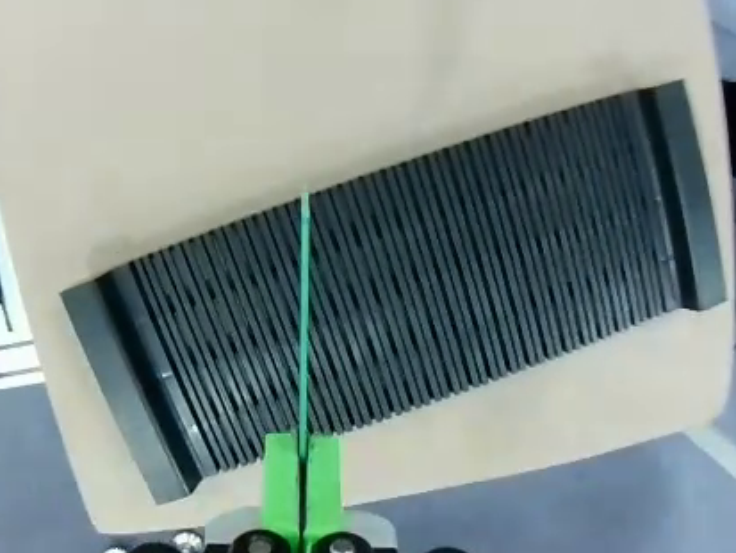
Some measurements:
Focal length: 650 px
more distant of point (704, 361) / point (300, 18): Point (704, 361)
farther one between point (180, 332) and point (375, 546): Point (180, 332)
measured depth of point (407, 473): 51.4 centimeters
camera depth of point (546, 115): 47.0 centimeters
